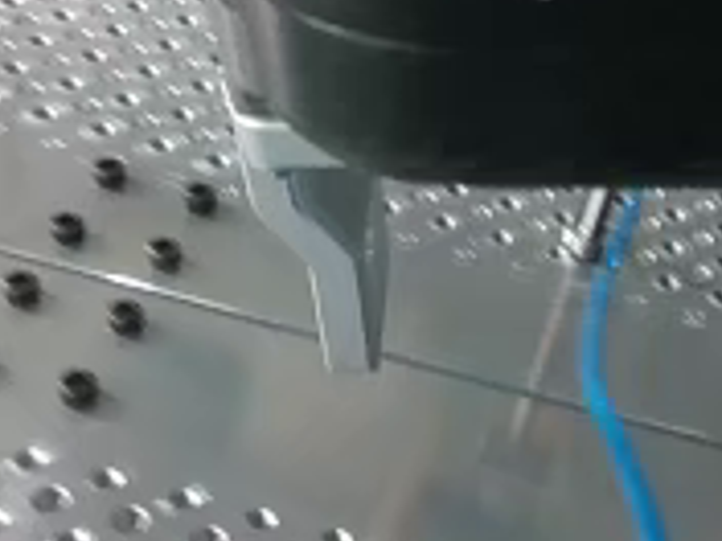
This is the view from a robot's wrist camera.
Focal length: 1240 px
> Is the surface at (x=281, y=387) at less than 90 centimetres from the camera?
yes
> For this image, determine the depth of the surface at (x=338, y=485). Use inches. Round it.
13 inches
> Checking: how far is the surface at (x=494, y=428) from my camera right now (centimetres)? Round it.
36 centimetres
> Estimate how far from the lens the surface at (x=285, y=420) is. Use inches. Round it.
14 inches
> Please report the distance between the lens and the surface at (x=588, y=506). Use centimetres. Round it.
34 centimetres
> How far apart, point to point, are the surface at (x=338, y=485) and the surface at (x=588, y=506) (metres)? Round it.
0.07 metres
